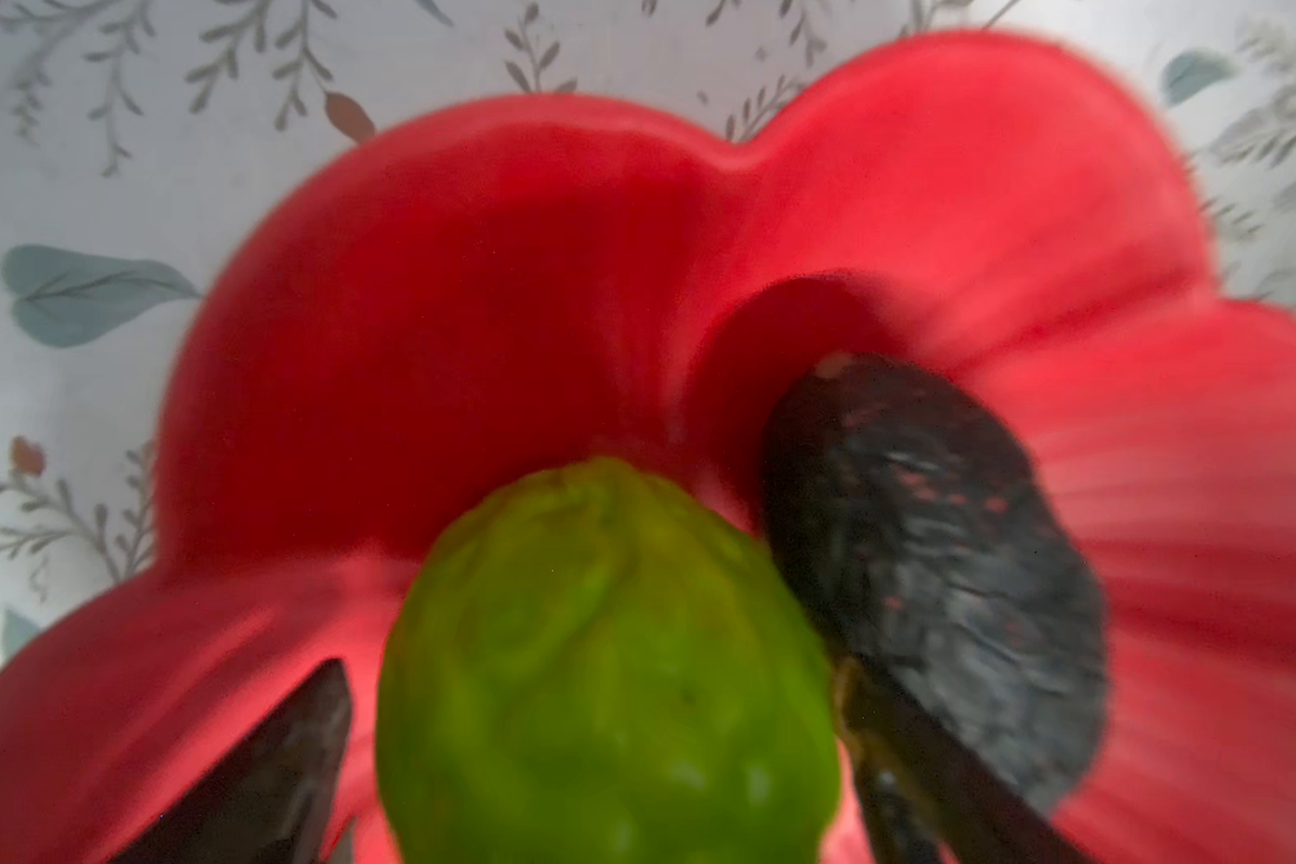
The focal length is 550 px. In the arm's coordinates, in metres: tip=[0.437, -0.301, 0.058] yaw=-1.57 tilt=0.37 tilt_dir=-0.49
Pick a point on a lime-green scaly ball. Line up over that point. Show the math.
Lime-green scaly ball: pixel (604, 708)
Spot straight below the gripper: (557, 576)
Offset right in the image ≈ -0.002 m
Offset up in the image ≈ 0.017 m, after correcting for the viewing angle (in raw pixels, the point is below the landing spot)
Image right, in the arm's axes = (cos(yaw), sin(yaw)) = (cos(-1.57), sin(-1.57)) = (0.001, -1.000)
Image up, in the arm's axes = (-sin(yaw), cos(yaw)) = (1.000, 0.001)
Move = offset right × image right + offset up × image up = -0.002 × (0.001, -1.000) + 0.017 × (1.000, 0.001) = (0.017, 0.002) m
Target = tip + move = (0.437, -0.301) + (0.017, 0.002) = (0.454, -0.299) m
Length of the move = √(0.017² + 0.002²) = 0.017 m
Lined up already (within 0.02 m)? 0.017 < 0.02, so yes
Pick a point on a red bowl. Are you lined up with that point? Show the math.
Red bowl: pixel (550, 281)
Spot straight below the gripper: (557, 576)
Offset right in the image ≈ -0.005 m
Offset up in the image ≈ 0.065 m
Image right, in the arm's axes = (cos(yaw), sin(yaw)) = (cos(-1.57), sin(-1.57)) = (0.001, -1.000)
Image up, in the arm's axes = (-sin(yaw), cos(yaw)) = (1.000, 0.001)
Move = offset right × image right + offset up × image up = -0.005 × (0.001, -1.000) + 0.065 × (1.000, 0.001) = (0.065, 0.005) m
Target = tip + move = (0.437, -0.301) + (0.065, 0.005) = (0.502, -0.296) m
Length of the move = √(0.065² + 0.005²) = 0.065 m
Lined up (within 0.02 m)? 0.065 ≥ 0.02, so no
